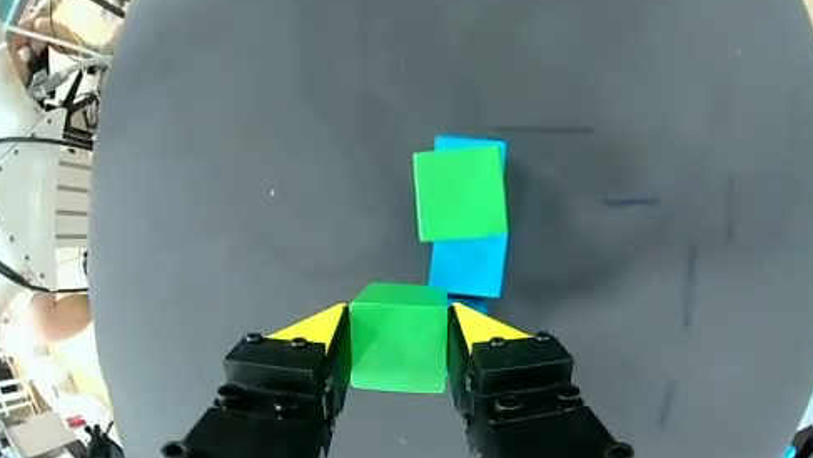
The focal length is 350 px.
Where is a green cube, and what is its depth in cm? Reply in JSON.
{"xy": [458, 183], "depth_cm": 11.5}
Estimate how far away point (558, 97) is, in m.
0.17
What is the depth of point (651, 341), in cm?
14.6
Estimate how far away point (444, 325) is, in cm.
10.1
